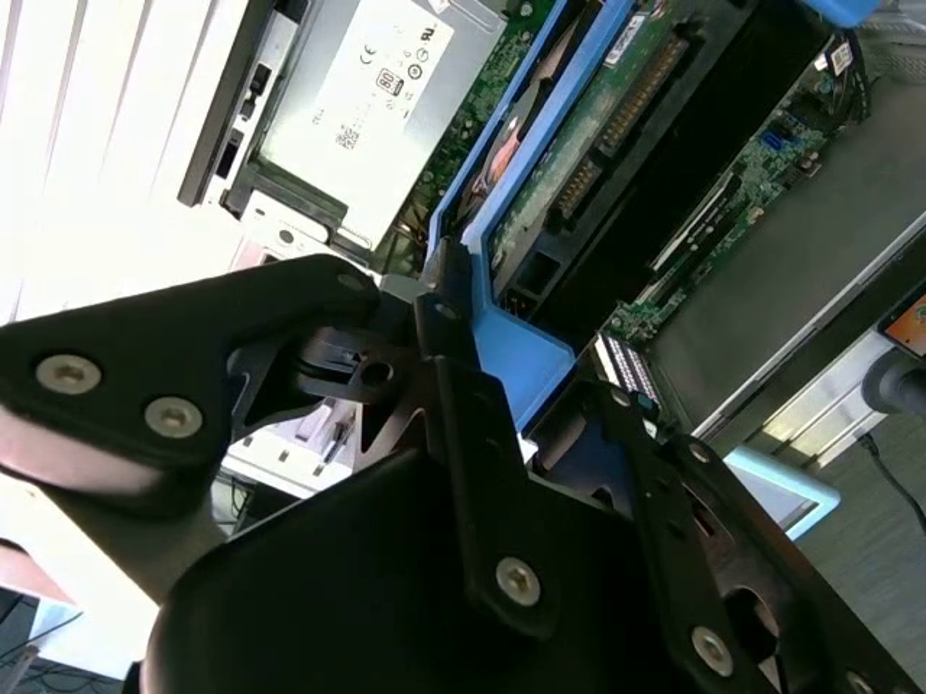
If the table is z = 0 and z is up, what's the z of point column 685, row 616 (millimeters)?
411 mm
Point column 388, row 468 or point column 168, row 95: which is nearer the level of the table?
Point column 168, row 95
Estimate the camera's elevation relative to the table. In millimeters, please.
454 mm
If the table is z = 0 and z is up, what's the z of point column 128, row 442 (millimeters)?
407 mm
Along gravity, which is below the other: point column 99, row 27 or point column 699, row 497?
Point column 99, row 27
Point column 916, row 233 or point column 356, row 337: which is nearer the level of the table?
Point column 916, row 233
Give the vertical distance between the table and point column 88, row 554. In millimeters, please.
413 mm
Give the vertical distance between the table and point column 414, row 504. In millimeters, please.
401 mm
